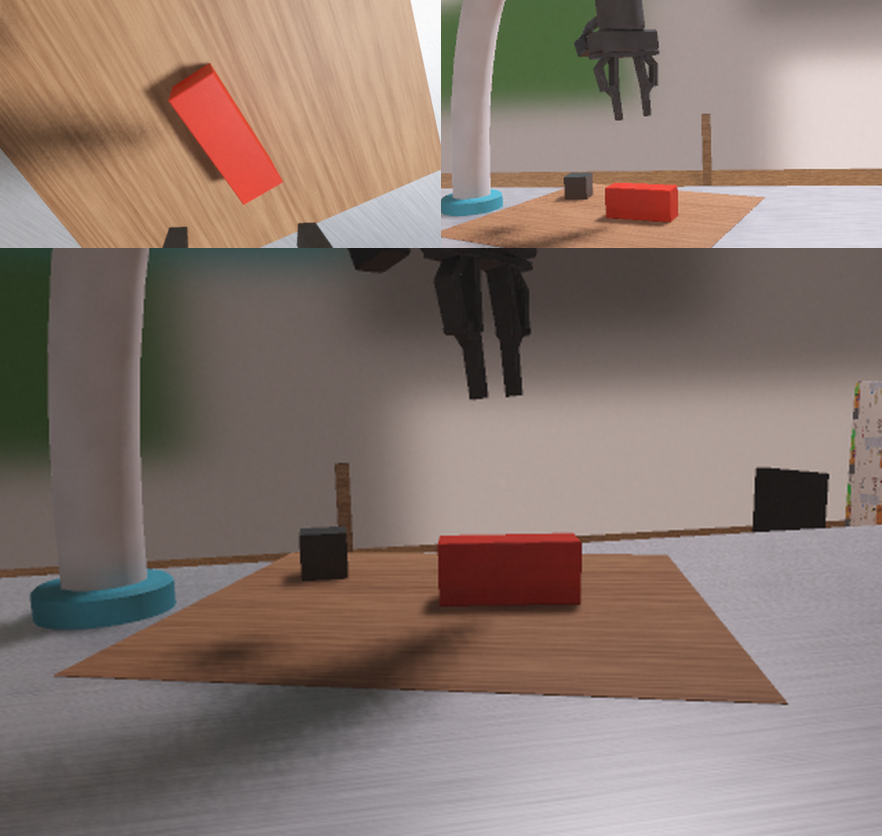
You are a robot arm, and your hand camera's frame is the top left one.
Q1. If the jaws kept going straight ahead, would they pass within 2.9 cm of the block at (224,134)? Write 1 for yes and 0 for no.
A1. 1

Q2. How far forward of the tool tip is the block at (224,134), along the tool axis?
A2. 93 mm

